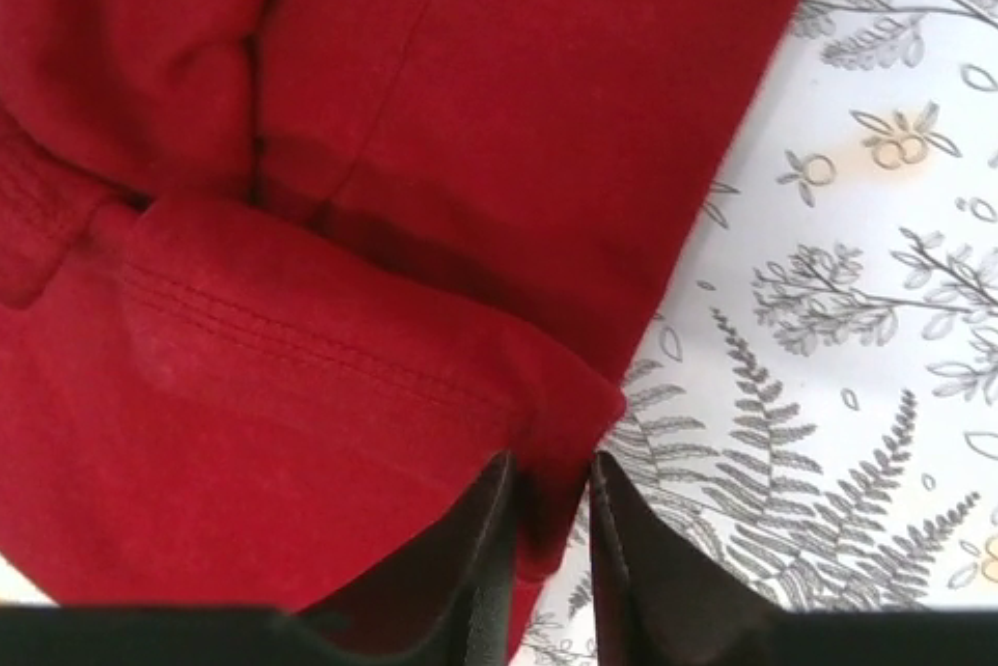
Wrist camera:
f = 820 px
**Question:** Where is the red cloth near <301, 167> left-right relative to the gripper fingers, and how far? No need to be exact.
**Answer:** 6 cm to the left

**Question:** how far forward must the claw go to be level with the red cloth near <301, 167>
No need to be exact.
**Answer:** 7 cm

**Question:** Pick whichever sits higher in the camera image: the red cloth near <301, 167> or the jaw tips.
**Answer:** the red cloth near <301, 167>

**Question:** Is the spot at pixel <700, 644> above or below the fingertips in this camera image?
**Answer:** below

